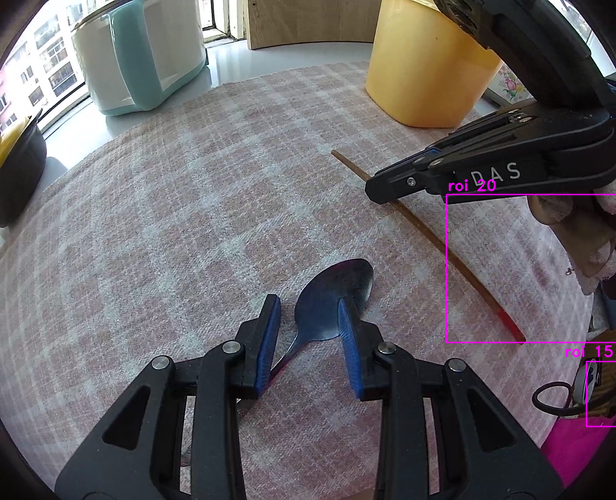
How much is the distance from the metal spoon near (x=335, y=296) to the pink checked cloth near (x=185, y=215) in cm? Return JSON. {"estimate_cm": 10.9}
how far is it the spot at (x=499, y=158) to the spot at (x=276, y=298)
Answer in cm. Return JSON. {"estimate_cm": 11.3}
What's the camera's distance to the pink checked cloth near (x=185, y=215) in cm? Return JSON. {"estimate_cm": 14.3}
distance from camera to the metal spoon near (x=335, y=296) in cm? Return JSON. {"estimate_cm": 12.6}
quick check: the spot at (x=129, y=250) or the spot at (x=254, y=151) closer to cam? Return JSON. {"estimate": "spot at (x=129, y=250)"}
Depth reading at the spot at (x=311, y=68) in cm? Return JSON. {"estimate_cm": 24.7}
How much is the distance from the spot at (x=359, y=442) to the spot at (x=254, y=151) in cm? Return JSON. {"estimate_cm": 21.0}
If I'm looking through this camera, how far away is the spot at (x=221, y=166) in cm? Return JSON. {"estimate_cm": 16.2}
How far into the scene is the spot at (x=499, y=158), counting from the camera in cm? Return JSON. {"estimate_cm": 5.5}
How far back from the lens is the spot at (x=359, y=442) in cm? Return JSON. {"estimate_cm": 9.5}
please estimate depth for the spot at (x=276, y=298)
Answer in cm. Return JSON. {"estimate_cm": 11.4}
